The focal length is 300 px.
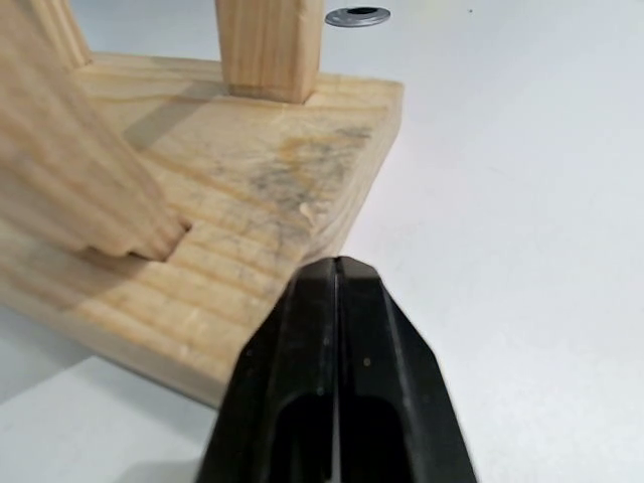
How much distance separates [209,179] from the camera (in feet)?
0.375

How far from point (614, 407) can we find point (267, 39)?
7.43 inches

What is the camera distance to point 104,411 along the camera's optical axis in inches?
3.56

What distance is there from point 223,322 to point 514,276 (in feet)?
0.340

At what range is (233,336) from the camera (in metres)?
0.079

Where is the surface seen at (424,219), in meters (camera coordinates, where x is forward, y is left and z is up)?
(0.130, -0.042, 0.015)

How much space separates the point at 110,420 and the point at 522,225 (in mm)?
162

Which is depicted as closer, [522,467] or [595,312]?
[522,467]

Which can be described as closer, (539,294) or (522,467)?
(522,467)

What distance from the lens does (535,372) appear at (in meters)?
0.094

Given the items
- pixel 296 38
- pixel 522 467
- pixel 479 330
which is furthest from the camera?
pixel 296 38

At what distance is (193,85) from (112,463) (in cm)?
17.6

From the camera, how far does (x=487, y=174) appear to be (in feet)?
0.479

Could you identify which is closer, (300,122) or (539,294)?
(539,294)

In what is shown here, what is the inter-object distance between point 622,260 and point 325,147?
0.402 ft

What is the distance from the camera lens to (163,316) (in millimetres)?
83

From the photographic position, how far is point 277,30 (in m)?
0.138

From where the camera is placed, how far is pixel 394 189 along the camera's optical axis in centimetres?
13.9

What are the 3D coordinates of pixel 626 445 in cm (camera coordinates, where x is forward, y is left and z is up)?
(8.0, -8.1, -5.1)

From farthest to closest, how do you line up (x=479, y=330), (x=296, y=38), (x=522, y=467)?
1. (x=296, y=38)
2. (x=479, y=330)
3. (x=522, y=467)

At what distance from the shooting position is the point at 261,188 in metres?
0.110

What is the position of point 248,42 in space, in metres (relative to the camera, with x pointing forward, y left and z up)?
(0.144, 0.037, 0.100)
